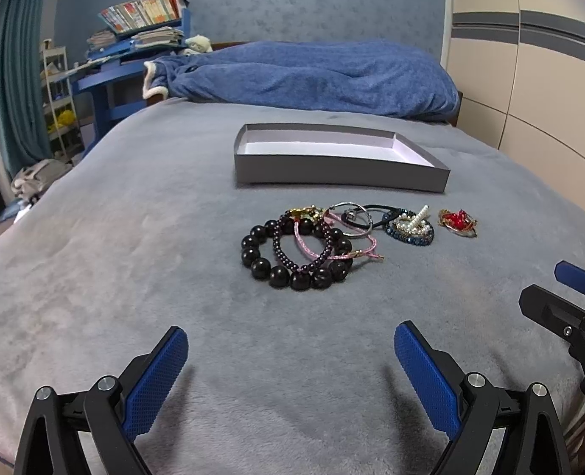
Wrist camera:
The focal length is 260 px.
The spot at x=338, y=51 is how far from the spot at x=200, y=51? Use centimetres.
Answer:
I get 91.2 cm.
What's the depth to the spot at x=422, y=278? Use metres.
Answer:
It's roughly 0.185 m from the lens.
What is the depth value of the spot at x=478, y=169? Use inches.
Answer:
Roughly 18.7 in.
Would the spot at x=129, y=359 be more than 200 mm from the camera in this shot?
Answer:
No
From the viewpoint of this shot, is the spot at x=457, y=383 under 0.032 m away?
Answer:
No
